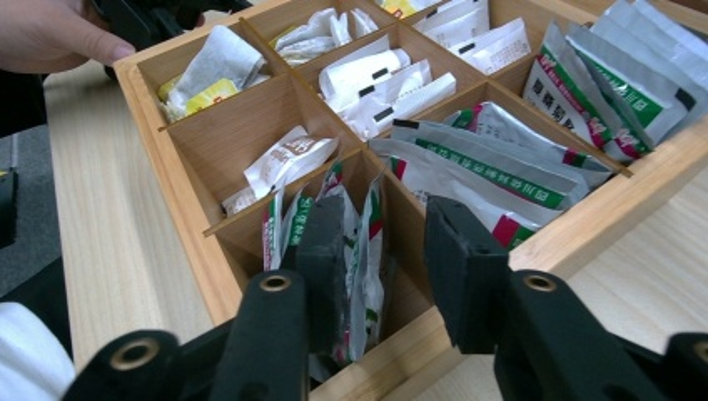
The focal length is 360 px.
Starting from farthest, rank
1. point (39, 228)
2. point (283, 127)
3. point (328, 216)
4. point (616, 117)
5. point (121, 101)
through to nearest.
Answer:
point (39, 228)
point (121, 101)
point (283, 127)
point (616, 117)
point (328, 216)

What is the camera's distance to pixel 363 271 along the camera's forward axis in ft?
0.352

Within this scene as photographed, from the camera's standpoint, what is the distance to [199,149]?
0.622ft

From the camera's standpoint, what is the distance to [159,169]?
158mm

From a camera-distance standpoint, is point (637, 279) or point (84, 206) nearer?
point (637, 279)

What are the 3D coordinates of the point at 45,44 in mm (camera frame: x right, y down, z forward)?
(-215, -109, 252)

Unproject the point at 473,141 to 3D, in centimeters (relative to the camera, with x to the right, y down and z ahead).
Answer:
(4.6, -2.2, 13.8)

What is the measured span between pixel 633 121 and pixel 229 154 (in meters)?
0.186

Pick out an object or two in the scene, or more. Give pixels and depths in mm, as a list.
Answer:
- tea box [166,167]: 158 mm

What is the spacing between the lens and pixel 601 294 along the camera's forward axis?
180 mm

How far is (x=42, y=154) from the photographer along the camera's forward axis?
1.213 metres

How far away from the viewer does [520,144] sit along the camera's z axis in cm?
15.1

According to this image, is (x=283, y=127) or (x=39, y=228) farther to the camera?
(x=39, y=228)

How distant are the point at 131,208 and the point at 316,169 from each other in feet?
0.544

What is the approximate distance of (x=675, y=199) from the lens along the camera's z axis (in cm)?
20.6

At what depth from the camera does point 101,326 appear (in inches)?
7.70

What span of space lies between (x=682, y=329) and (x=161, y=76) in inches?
12.09

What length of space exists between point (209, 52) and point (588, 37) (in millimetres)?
195
